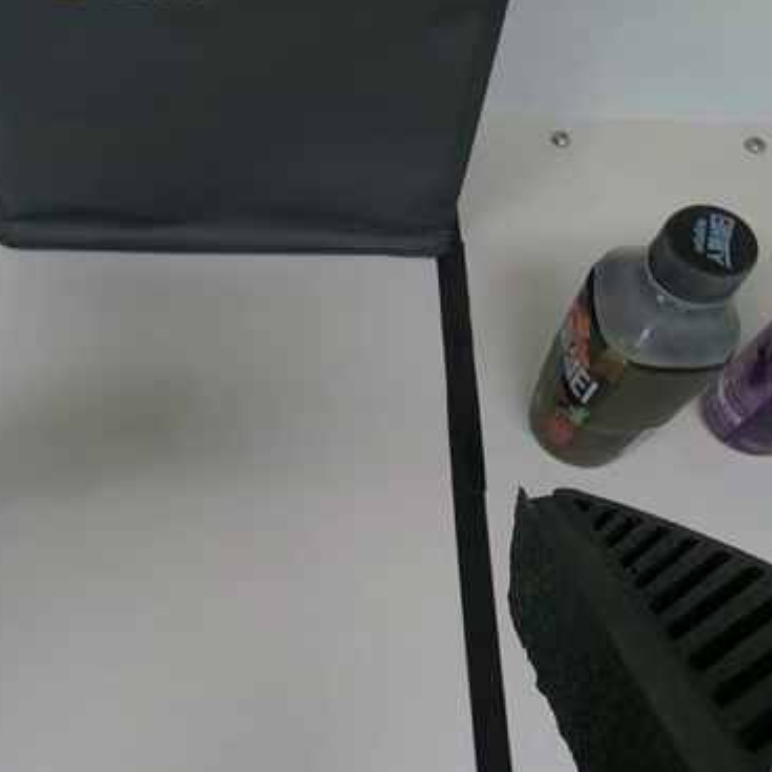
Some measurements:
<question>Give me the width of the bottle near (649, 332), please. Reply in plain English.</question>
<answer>The real-world width of the bottle near (649, 332) is close to 7.2 centimeters.</answer>
